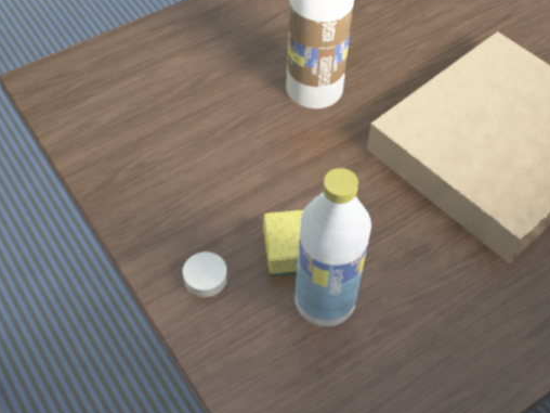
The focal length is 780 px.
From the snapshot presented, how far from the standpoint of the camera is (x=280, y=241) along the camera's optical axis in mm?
861

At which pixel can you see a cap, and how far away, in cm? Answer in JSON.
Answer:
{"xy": [205, 274], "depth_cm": 85.9}

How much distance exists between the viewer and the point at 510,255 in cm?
88.0

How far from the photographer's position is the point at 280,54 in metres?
1.082

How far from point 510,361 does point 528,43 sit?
1.625 feet

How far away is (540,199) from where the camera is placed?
2.891 feet

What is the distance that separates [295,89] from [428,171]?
216 mm

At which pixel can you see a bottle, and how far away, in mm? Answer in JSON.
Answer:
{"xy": [331, 250], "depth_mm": 720}

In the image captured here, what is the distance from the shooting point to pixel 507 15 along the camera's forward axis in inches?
44.71

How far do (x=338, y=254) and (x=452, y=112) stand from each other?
325 millimetres

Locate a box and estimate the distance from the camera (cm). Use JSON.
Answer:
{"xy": [502, 143], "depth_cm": 92.8}

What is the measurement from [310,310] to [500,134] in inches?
12.79

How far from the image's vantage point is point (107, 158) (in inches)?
38.26

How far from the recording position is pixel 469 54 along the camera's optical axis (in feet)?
3.329

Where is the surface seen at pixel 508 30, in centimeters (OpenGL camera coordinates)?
(33.6, 25.3, -111.7)

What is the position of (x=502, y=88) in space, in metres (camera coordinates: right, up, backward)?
(0.288, 0.149, -0.981)

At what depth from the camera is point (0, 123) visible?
6.101ft
